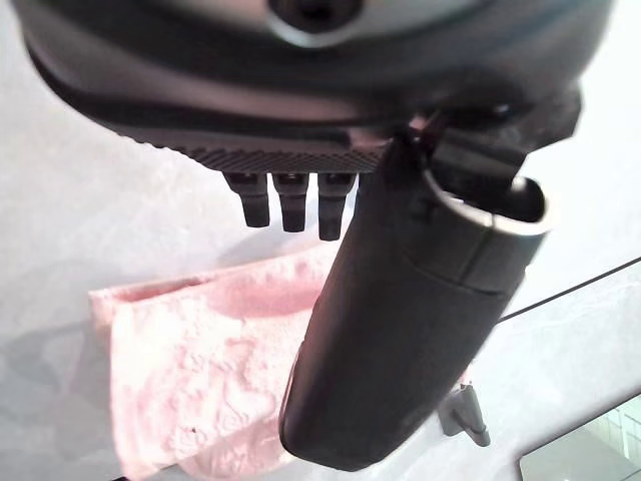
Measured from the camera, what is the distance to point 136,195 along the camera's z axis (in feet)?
1.085

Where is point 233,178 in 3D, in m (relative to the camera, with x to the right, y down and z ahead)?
(-0.037, -0.030, 0.126)

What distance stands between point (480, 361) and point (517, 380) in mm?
73

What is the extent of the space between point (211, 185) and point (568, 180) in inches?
19.63

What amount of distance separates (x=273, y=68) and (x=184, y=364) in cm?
28.0

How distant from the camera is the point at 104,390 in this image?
34.2 cm

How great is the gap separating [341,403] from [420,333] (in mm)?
32

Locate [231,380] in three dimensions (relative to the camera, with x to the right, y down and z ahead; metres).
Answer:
(-0.080, 0.115, 0.270)

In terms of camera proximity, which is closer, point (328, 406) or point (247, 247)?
point (328, 406)

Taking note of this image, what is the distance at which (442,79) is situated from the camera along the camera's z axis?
4.3cm

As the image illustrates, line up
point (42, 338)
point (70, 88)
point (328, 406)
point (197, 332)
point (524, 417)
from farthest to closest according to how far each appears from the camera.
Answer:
1. point (524, 417)
2. point (42, 338)
3. point (197, 332)
4. point (328, 406)
5. point (70, 88)

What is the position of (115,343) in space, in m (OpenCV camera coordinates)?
(-0.171, 0.077, 0.251)

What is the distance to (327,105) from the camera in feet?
0.153

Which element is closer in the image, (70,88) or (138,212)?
(70,88)

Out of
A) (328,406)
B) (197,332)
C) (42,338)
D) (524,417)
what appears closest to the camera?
(328,406)

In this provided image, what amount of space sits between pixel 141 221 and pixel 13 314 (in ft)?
0.539

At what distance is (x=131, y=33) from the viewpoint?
0.040 metres

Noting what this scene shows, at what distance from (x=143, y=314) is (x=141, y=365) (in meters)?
0.042

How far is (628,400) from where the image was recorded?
499mm

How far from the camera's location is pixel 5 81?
29.8 centimetres

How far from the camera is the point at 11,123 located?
0.303 meters

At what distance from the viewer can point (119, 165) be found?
32.5 centimetres

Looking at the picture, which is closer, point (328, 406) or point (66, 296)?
point (328, 406)
